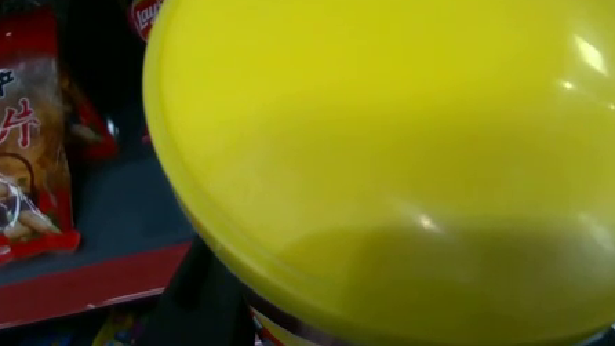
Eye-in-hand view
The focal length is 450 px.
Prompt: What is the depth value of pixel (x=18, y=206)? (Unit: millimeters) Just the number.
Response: 409

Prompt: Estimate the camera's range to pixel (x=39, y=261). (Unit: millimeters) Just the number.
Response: 407

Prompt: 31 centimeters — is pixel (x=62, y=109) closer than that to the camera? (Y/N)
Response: N

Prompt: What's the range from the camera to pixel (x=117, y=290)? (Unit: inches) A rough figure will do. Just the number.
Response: 15

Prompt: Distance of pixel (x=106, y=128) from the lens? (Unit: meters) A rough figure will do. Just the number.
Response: 0.54

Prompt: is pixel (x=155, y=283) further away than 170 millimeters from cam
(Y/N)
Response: Y

